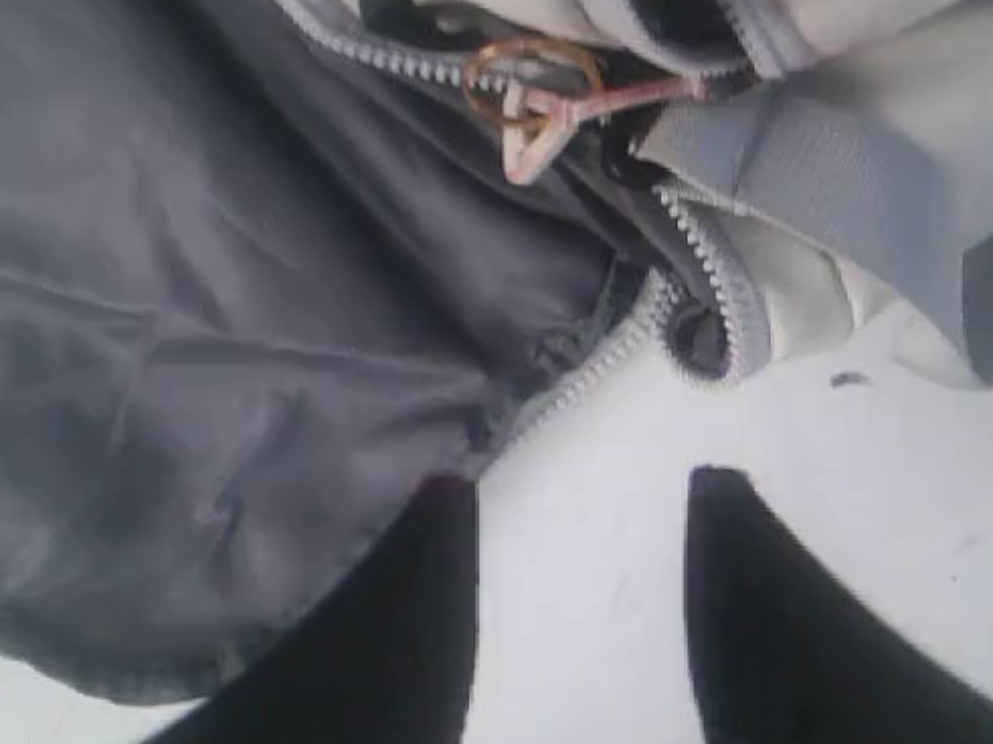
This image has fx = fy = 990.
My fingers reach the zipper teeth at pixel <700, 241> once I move 1 inch right, 0 inches up and 4 inches forward.
